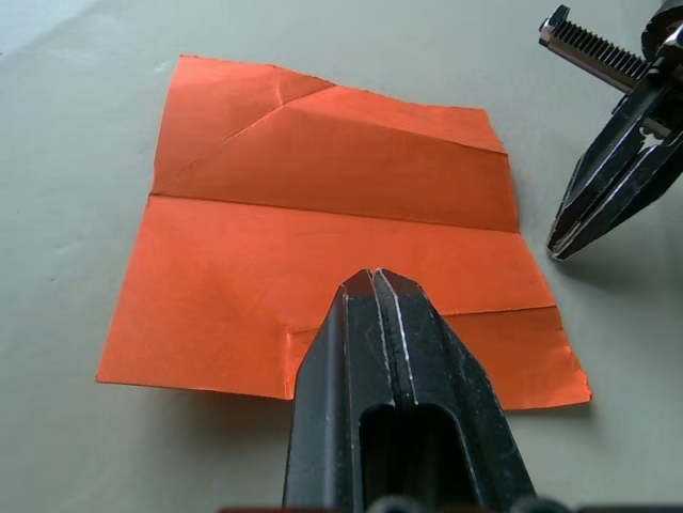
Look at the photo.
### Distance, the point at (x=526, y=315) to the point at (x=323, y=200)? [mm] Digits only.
79

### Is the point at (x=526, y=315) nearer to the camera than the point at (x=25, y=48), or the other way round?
point at (x=526, y=315)

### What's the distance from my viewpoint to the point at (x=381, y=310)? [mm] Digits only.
72

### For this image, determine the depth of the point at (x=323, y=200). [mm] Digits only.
145

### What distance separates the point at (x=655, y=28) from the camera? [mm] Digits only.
164

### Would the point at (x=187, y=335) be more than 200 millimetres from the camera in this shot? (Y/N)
N.

